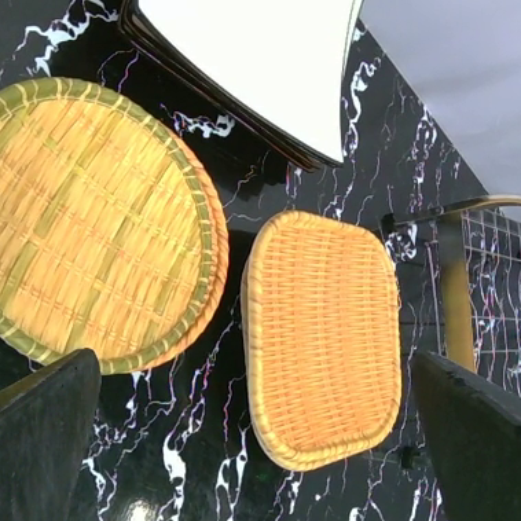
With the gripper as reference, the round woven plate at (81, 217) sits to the left.
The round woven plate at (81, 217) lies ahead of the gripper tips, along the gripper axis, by 16.3 centimeters.
